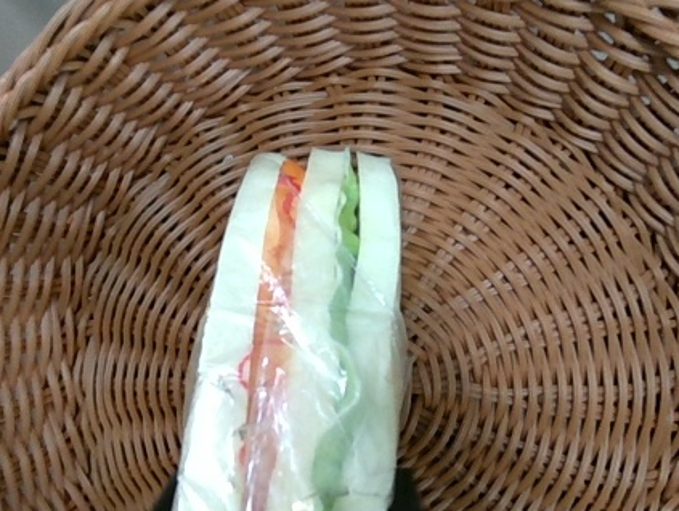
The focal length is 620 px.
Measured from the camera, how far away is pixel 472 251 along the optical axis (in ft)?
0.70

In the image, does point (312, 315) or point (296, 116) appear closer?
point (312, 315)

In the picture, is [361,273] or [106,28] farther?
[106,28]

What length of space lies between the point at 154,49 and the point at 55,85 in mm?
33

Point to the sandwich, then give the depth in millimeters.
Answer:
(297, 405), 134 millimeters

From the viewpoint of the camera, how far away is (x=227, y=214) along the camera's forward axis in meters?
0.22

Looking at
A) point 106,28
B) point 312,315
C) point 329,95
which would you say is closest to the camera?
point 312,315

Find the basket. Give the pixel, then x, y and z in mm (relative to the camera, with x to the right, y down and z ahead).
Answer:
(570,230), at (77, -8, 208)

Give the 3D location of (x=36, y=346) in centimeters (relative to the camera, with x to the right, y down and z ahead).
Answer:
(-11.2, 3.3, 22.7)

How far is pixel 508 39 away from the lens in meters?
0.19

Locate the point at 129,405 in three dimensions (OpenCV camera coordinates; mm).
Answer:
(-79, 56, 231)

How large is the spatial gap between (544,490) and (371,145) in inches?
5.21

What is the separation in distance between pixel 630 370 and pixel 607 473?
0.04m

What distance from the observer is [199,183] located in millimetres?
227

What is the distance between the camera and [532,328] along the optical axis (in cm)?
21.1

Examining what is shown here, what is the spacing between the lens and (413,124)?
21.8 centimetres

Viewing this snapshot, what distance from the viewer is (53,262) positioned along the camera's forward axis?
0.23 meters

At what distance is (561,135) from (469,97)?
3.3cm

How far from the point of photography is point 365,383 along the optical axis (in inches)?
5.52
